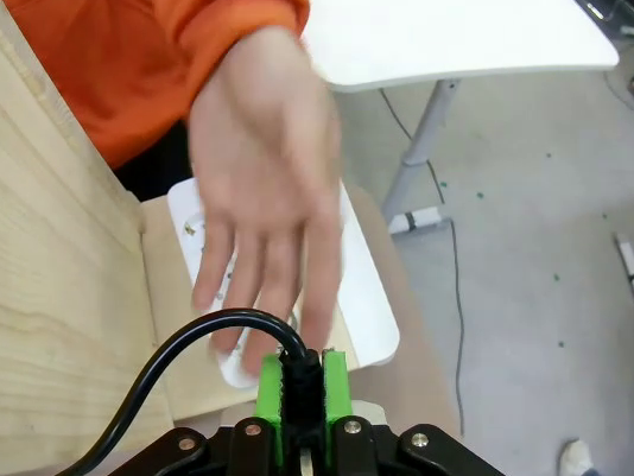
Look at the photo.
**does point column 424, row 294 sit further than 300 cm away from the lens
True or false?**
false

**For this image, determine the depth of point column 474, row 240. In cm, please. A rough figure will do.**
143 cm

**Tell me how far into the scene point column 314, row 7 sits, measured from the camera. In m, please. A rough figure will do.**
0.58 m

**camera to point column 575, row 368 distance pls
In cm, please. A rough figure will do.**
127 cm

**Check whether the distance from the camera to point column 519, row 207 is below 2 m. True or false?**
true

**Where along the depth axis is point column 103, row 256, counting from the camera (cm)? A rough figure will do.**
26 cm

